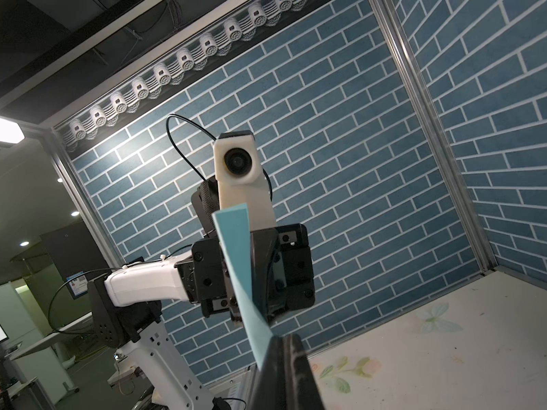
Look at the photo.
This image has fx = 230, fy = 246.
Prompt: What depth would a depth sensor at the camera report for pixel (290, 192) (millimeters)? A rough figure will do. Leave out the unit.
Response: 682

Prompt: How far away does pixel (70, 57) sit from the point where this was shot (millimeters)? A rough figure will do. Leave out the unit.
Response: 1604

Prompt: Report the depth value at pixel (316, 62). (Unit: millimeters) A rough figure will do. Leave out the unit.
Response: 645

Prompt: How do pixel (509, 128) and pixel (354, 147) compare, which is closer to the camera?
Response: pixel (509, 128)

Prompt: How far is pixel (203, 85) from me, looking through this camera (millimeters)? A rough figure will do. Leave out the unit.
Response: 664

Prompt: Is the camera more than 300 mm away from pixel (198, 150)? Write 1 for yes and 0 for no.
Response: 1

